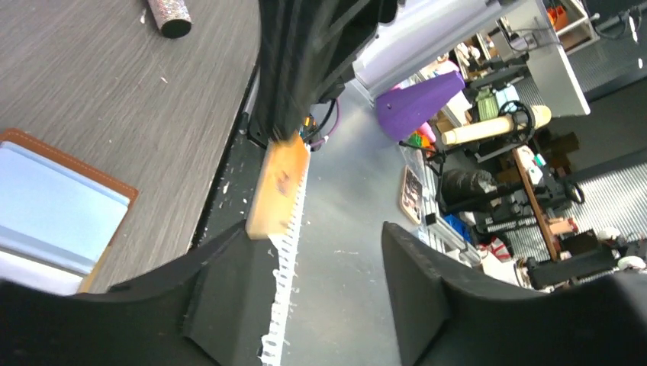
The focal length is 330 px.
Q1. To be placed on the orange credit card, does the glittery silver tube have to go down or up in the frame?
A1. down

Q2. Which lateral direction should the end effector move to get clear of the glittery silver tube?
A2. right

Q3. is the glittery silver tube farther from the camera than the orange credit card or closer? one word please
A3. farther

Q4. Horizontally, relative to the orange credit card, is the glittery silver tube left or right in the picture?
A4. left

